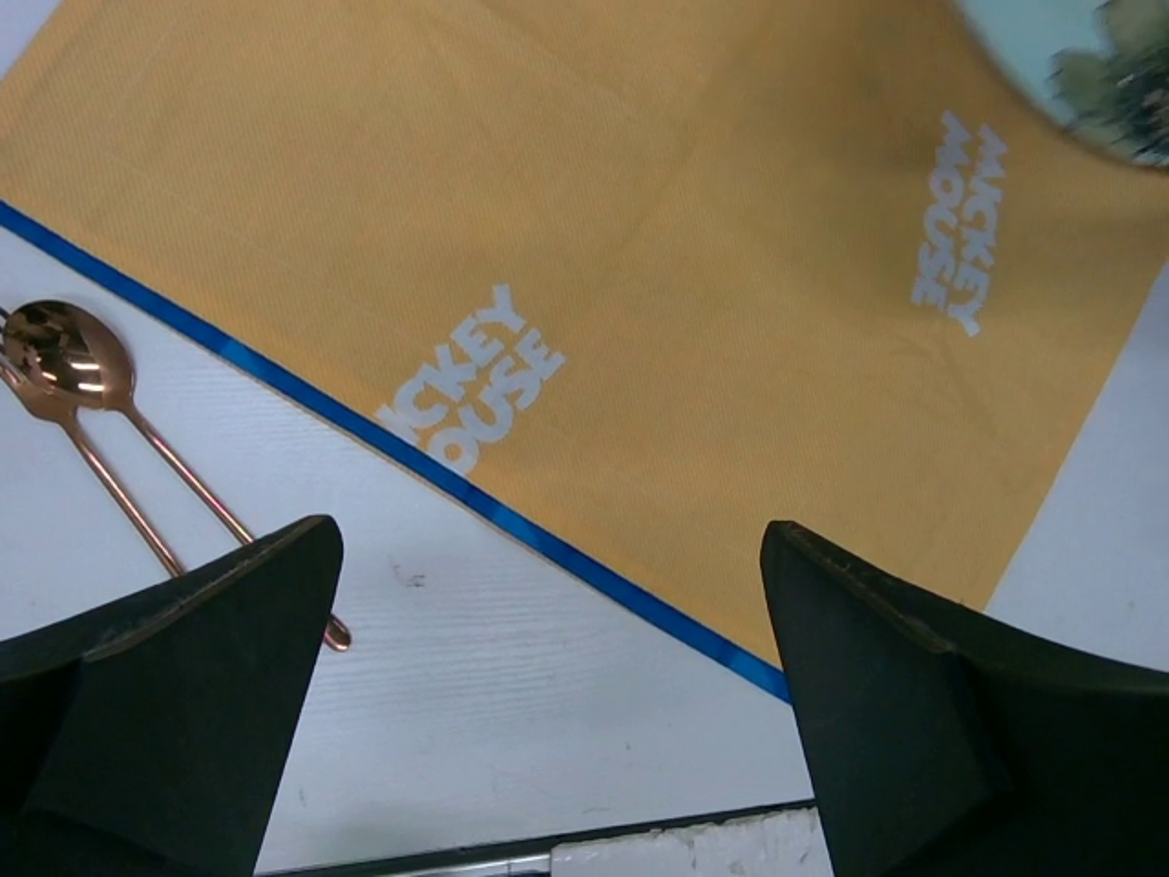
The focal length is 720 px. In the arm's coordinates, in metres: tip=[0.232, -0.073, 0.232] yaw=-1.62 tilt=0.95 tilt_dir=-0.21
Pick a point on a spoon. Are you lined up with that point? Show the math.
Spoon: pixel (66, 355)
Where the gripper would land if lowered straight down: (471, 502)
Offset right in the image ≈ -0.178 m
Offset up in the image ≈ 0.063 m
Image right, in the arm's axes = (cos(yaw), sin(yaw)) = (cos(-1.62), sin(-1.62)) = (-0.049, -0.999)
Image up, in the arm's axes = (-sin(yaw), cos(yaw)) = (0.999, -0.049)
Move = offset right × image right + offset up × image up = -0.178 × (-0.049, -0.999) + 0.063 × (0.999, -0.049) = (0.072, 0.175) m
Target = tip + move = (0.232, -0.073) + (0.072, 0.175) = (0.304, 0.102) m
Length of the move = √(0.072² + 0.175²) = 0.189 m
Lined up (within 0.02 m)? 0.189 ≥ 0.02, so no
